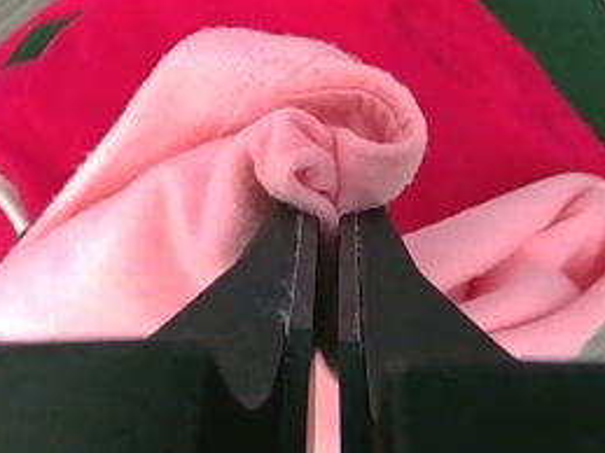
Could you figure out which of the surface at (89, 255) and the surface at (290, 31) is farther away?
the surface at (290, 31)
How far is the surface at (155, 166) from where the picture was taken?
6.2 inches
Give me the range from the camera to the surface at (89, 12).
14.8 inches
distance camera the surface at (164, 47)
14.2 inches
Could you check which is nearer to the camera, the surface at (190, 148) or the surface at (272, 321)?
the surface at (272, 321)
